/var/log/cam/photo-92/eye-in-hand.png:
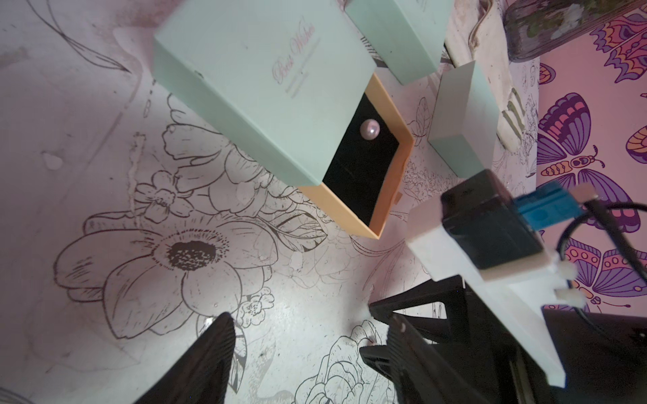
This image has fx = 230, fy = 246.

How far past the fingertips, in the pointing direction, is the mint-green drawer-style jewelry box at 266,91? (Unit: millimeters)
approximately 56 mm
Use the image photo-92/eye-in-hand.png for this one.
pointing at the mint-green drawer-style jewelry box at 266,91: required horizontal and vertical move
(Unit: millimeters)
left 22 mm; up 82 mm
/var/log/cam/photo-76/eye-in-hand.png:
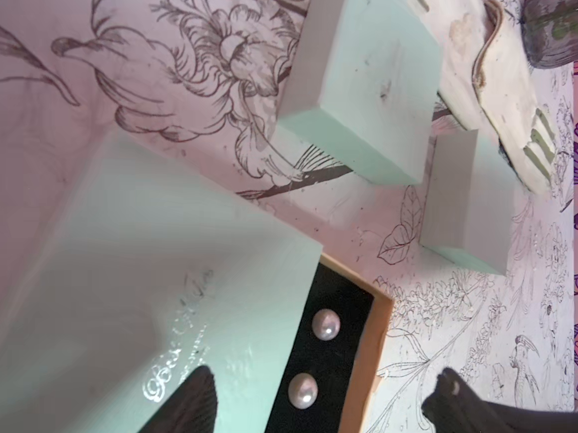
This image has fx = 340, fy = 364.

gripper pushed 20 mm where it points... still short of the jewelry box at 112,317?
no
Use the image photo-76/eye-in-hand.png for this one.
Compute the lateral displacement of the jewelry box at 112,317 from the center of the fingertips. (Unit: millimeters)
left 62 mm
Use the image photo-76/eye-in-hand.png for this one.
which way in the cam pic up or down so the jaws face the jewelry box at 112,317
up
